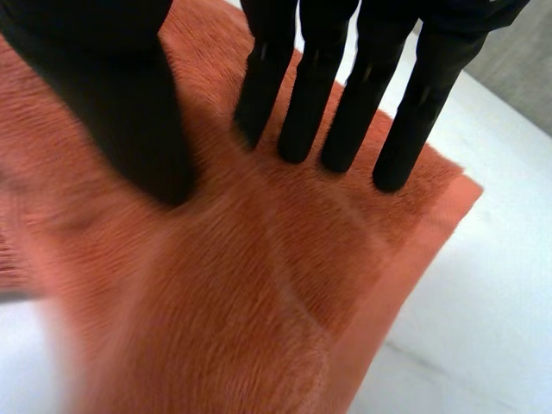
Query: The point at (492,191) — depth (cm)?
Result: 33.5cm
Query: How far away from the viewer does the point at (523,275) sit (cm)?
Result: 25.3cm
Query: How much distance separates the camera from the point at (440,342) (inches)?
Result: 7.8in
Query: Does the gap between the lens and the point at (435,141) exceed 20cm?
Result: Yes
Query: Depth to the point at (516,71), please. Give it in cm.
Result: 51.9cm
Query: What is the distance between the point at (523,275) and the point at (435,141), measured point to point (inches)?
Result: 7.0in
